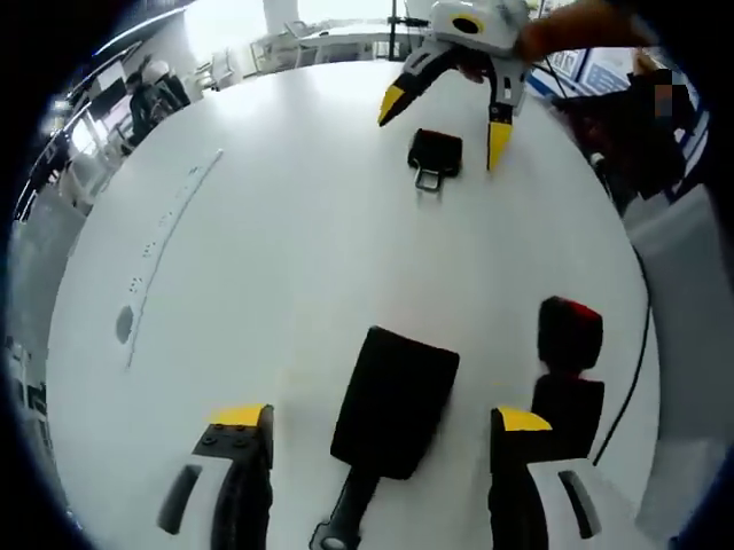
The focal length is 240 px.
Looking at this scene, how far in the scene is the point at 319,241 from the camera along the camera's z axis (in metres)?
0.18

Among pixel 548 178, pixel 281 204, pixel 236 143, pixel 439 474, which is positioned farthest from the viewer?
pixel 236 143

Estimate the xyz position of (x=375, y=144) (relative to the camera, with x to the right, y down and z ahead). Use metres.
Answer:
(-0.003, -0.160, 0.227)

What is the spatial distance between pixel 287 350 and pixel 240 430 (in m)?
0.08

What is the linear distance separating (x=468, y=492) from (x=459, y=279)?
14.9cm

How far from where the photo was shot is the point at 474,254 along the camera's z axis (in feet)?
0.57

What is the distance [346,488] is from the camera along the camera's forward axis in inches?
4.03

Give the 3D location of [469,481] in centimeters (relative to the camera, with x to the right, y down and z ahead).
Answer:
(5.8, 12.0, 11.2)

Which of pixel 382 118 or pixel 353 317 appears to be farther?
pixel 382 118

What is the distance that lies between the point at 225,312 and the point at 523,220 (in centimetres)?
26.5

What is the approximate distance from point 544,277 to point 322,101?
0.38 metres

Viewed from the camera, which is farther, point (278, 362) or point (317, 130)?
point (317, 130)

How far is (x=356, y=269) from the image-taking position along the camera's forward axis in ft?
0.55

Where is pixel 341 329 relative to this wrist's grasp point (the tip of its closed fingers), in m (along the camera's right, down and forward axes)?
(-0.027, -0.035, 0.037)

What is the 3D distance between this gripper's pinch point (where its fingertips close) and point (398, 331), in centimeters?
5.1

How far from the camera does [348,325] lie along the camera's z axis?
0.15 metres

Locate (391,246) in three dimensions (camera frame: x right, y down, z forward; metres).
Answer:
(0.010, -0.034, 0.176)

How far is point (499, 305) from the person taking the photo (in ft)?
0.52

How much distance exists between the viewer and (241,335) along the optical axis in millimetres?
150

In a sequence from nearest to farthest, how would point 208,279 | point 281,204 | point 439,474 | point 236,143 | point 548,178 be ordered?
point 439,474, point 208,279, point 281,204, point 548,178, point 236,143

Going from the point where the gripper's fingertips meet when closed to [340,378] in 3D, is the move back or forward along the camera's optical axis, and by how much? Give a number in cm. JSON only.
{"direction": "forward", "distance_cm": 2.5}

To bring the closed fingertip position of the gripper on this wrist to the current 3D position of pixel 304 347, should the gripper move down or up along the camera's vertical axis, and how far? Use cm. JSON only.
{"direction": "up", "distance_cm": 2.4}

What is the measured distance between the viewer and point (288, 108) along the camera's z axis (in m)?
0.28

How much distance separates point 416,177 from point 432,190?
0.02 metres

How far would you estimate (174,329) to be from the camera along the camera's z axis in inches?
5.92

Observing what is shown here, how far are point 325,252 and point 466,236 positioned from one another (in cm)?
11.0

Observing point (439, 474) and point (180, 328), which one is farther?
point (180, 328)
